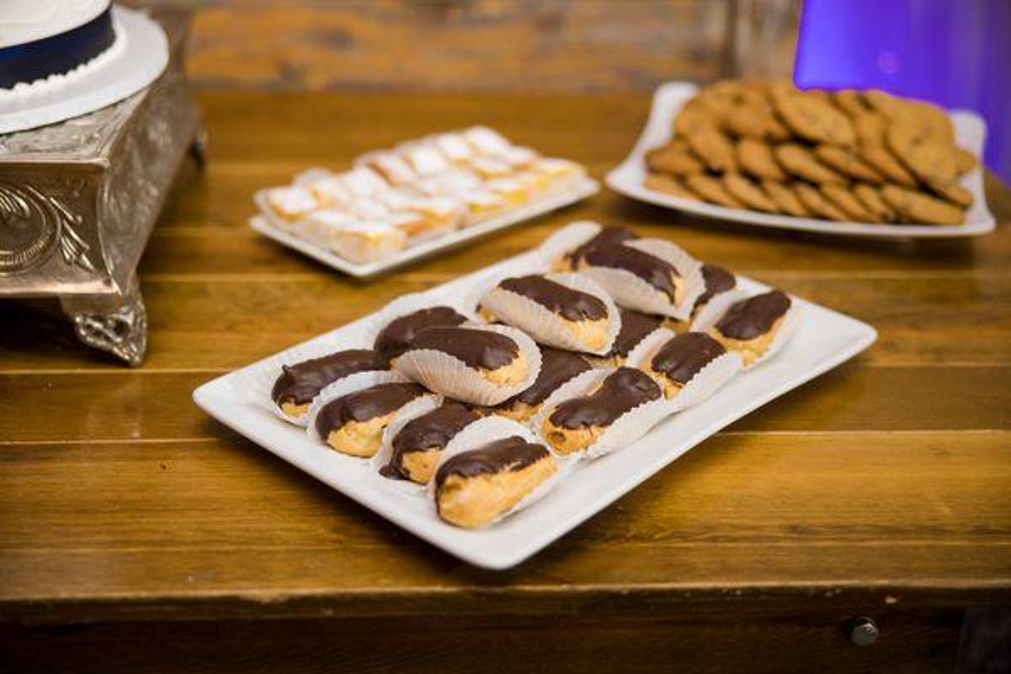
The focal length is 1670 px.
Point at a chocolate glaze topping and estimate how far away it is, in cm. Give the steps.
Position in the image: (491, 460)
Edges: (435, 474), (543, 445)
Apparent size = √((543 - 435)² + (474 - 445)²) = 112 px
Real size ≈ 6.1 cm
Distance = focal length × real size / apparent size = 1670 × 6.1 / 112 = 91.0 cm
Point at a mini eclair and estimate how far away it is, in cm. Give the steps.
Position in the image: (563, 309)
Edges: (489, 292), (615, 332)
Apparent size = √((615 - 489)² + (332 - 292)²) = 132 px
Real size ≈ 8.4 cm
Distance = focal length × real size / apparent size = 1670 × 8.4 / 132 = 106.3 cm
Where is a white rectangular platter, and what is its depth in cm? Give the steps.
Position in the image: (583, 481)
Edges: (219, 420), (871, 339)
Apparent size = √((871 - 219)² + (420 - 339)²) = 657 px
Real size ≈ 38.4 cm
Distance = focal length × real size / apparent size = 1670 × 38.4 / 657 = 97.6 cm
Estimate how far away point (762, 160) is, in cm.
137.4
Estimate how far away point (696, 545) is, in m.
0.95
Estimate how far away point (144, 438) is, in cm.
104.4
